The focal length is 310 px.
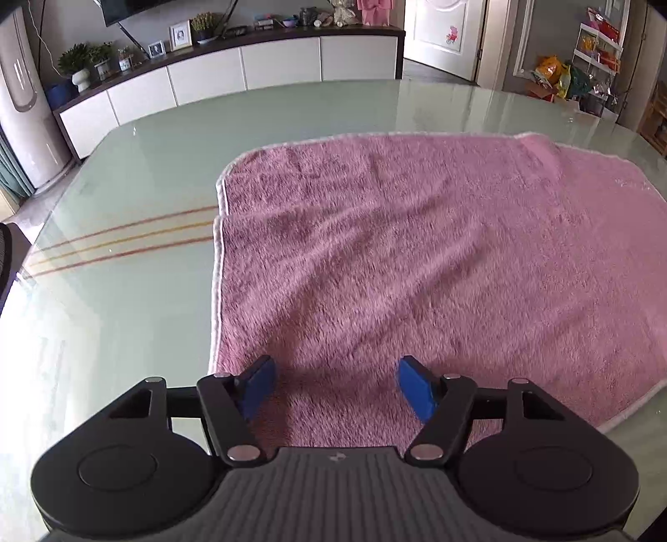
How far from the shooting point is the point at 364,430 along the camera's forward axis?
147 millimetres

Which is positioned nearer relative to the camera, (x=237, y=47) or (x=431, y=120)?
(x=431, y=120)

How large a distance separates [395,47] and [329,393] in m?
1.582

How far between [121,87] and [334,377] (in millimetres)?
1743

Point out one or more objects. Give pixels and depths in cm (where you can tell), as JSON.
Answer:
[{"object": "pale green glass table", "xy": [125, 250]}, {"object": "long white sideboard", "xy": [250, 70], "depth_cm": 116.8}, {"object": "pink fluffy towel", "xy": [417, 258], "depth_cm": 20.9}]

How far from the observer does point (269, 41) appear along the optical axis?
1.062 m

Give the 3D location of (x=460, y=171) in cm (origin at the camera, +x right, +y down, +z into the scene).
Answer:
(12.1, -11.5, 27.4)

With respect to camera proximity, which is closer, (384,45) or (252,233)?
(252,233)

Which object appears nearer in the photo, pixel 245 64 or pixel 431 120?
pixel 431 120

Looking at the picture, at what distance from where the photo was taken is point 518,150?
12.16 inches

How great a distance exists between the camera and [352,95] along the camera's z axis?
402 millimetres

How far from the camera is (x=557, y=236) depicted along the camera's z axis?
22.5 centimetres

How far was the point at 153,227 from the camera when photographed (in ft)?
0.817

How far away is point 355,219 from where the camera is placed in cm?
23.0

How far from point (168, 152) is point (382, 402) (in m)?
0.377

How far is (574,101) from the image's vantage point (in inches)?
55.17

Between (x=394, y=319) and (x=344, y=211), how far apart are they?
0.098m

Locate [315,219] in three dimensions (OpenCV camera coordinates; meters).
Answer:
(-0.015, -0.053, 0.232)
